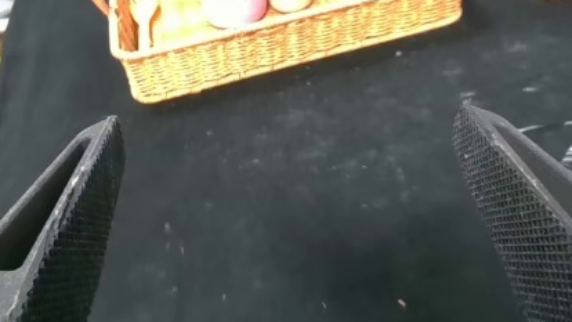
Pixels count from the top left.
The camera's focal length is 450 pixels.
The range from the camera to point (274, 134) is 42.9cm.
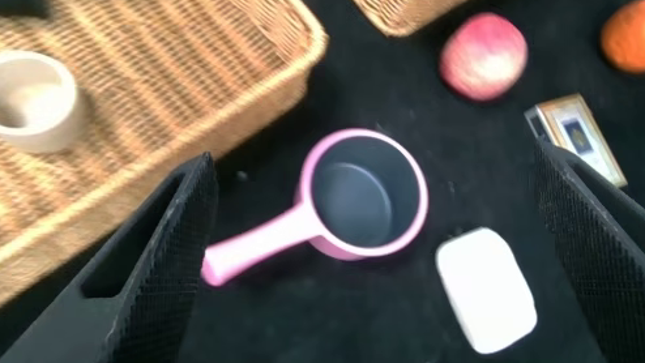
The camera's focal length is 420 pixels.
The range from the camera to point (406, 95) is 37.5cm.
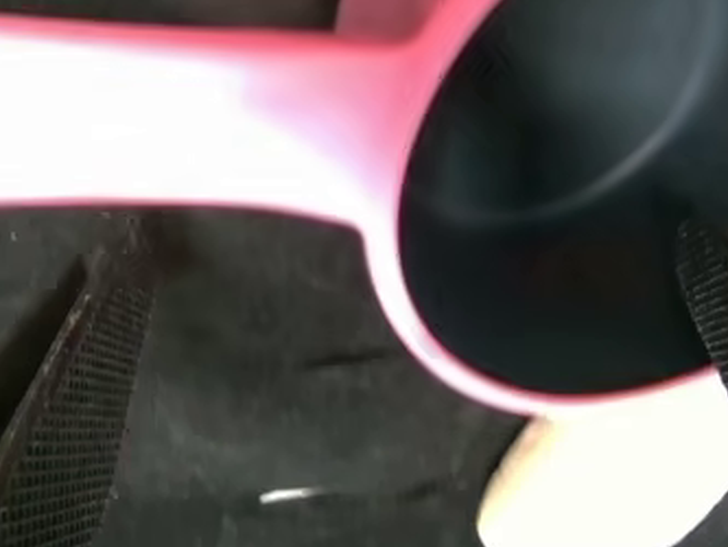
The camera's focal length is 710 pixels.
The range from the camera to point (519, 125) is 13.9cm.
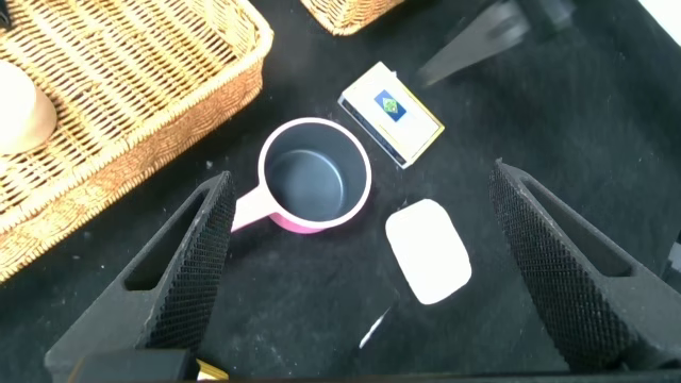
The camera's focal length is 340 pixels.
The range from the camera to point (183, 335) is 7.6cm.
